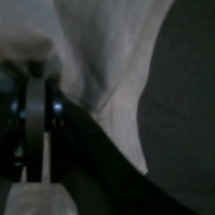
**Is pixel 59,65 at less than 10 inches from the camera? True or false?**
True.

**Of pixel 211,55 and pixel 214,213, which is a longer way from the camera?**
Pixel 214,213 is further away.

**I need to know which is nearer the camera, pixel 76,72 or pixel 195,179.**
The closer one is pixel 76,72.

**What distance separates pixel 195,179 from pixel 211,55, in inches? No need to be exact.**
Roughly 4 inches in a straight line.

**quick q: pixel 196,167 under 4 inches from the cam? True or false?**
False.

